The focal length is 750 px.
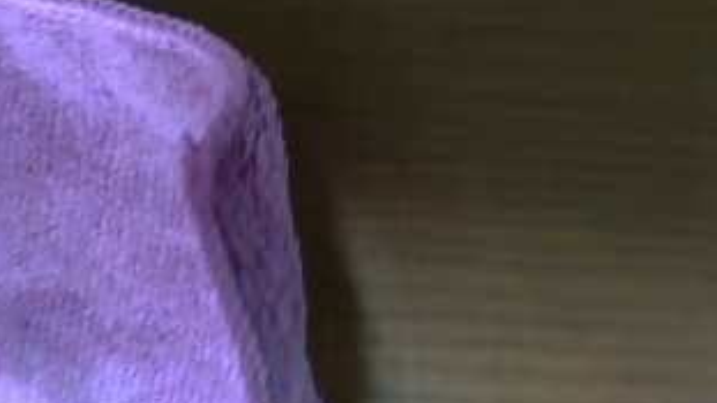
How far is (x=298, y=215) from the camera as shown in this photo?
0.137 m

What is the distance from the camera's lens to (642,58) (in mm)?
139

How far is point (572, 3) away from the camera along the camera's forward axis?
13.7 cm

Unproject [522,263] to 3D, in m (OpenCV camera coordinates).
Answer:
(0.030, 0.011, 0.142)

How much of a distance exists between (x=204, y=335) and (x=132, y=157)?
0.116ft

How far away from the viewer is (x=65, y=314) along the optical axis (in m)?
0.136

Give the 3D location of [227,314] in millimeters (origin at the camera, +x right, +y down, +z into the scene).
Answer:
(-24, 20, 132)

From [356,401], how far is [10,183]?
0.251 ft

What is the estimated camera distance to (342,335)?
0.463 feet

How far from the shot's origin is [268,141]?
0.130m

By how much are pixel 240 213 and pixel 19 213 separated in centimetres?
4.2

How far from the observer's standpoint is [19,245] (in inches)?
5.24

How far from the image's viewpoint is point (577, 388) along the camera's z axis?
146mm

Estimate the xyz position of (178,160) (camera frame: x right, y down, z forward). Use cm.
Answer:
(-3.3, -0.8, 13.3)

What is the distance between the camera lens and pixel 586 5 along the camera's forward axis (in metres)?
0.137

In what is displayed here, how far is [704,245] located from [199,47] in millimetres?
99

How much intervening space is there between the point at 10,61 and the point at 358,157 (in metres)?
0.066

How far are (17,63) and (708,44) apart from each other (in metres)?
0.124
